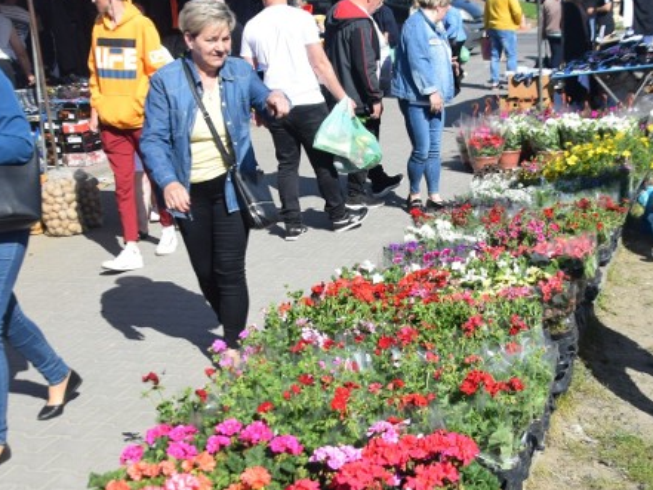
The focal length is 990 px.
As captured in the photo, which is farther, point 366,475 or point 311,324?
point 311,324

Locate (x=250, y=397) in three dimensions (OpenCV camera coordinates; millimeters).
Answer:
(-293, 594, 3880)

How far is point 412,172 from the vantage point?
823 centimetres

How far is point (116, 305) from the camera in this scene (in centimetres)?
669

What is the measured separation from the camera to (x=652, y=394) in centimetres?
504

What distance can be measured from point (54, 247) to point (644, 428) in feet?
17.0

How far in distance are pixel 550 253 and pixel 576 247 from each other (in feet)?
0.63

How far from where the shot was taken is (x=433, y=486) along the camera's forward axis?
3.08m

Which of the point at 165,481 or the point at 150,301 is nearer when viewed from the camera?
the point at 165,481

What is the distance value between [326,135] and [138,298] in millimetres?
1717

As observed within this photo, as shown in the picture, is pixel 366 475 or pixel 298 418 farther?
pixel 298 418

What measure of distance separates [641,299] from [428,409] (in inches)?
129

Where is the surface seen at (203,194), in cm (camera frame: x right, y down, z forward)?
(-59, -24, 480)

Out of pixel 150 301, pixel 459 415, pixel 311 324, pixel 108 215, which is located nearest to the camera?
pixel 459 415

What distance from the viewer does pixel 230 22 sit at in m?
4.63

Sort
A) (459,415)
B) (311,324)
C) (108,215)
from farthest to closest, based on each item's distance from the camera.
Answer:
(108,215) → (311,324) → (459,415)

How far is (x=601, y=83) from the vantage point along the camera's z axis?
33.0 ft

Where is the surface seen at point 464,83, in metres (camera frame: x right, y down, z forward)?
(2.43, -2.85, 17.45)

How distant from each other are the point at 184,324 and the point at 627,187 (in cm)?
357

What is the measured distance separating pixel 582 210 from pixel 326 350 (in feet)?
9.24

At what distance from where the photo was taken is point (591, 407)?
4.91m

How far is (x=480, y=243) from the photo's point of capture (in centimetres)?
586

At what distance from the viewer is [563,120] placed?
8935 millimetres
